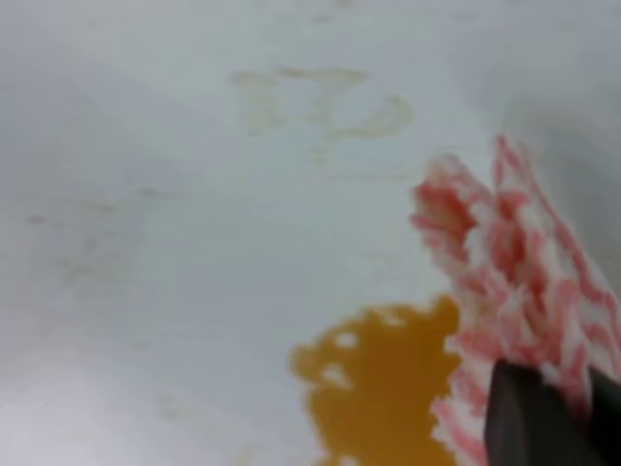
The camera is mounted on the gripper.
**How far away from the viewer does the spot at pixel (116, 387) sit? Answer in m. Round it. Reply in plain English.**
0.23 m, roughly.

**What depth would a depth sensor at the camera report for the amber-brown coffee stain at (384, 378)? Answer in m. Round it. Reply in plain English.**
Close to 0.21 m.

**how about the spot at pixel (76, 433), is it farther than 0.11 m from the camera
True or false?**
True.

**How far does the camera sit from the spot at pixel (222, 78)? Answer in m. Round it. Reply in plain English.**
Depth: 0.23 m.

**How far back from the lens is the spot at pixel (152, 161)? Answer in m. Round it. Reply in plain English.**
It's about 0.24 m away.

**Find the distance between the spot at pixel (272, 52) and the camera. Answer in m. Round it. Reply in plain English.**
0.23 m or so.

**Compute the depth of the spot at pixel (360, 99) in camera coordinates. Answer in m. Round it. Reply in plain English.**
That's 0.22 m.

